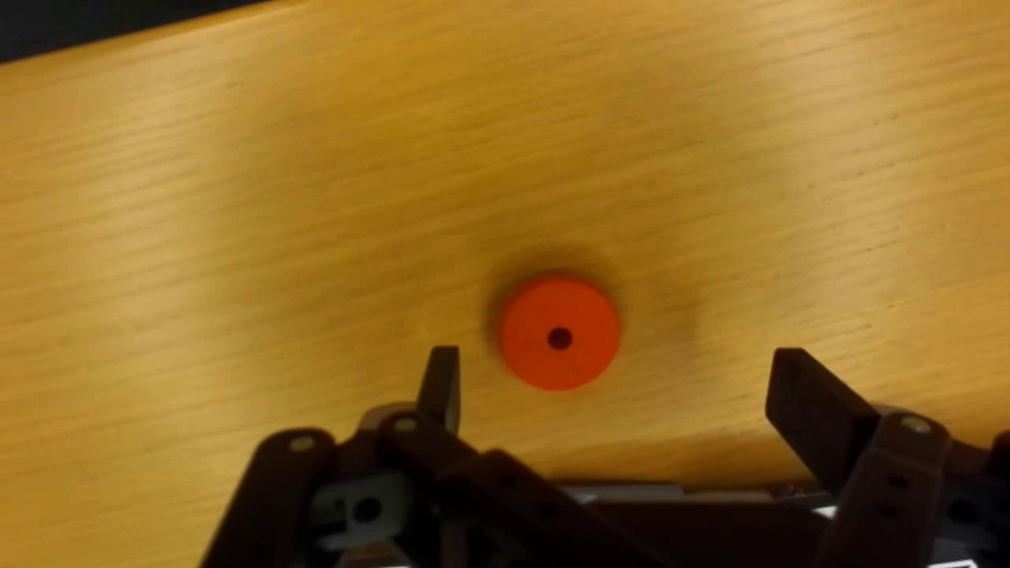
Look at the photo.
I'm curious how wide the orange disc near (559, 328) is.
3.5 centimeters
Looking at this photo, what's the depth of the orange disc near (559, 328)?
17.4 centimeters
